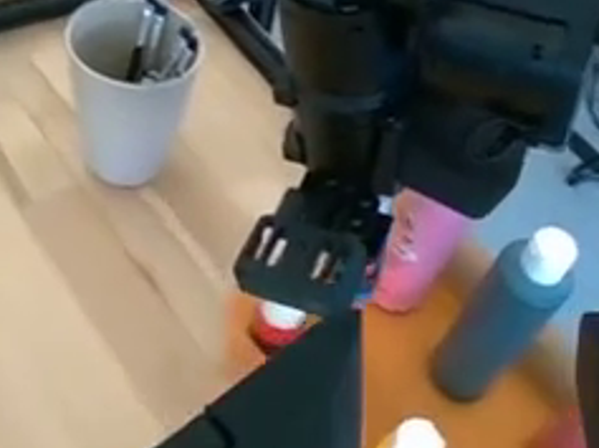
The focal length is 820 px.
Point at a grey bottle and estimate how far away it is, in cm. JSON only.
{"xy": [521, 292], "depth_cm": 48.9}
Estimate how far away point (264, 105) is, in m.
0.706
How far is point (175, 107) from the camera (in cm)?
55.4
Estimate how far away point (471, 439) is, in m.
0.571
